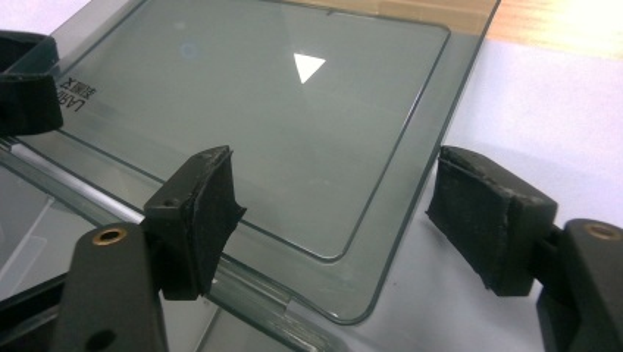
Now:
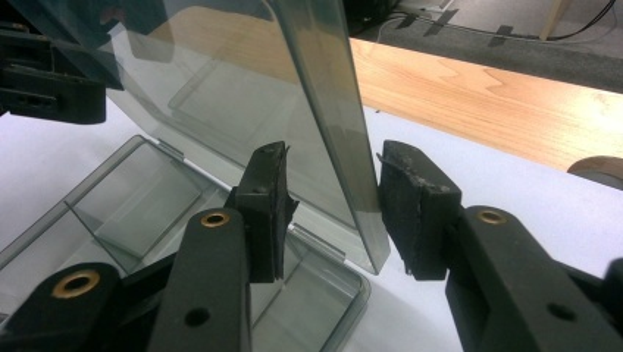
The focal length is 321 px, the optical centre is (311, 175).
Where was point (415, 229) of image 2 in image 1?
on the gripper
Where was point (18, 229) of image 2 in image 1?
out of view
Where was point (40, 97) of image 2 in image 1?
moved
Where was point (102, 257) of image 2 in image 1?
out of view
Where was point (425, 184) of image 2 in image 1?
on the gripper
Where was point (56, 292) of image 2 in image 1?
on the gripper
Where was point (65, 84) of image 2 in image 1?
moved
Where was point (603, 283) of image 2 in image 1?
on the gripper
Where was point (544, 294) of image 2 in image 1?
on the gripper
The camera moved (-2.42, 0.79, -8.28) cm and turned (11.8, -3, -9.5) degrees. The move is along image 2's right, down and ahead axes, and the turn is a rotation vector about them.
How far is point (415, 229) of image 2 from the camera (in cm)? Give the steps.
In image 1: it moves with the camera, so can't triangulate
Depth ≈ 8.2 cm
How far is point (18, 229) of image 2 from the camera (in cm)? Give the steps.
In image 1: out of view, so can't triangulate
Depth ≈ 26.4 cm
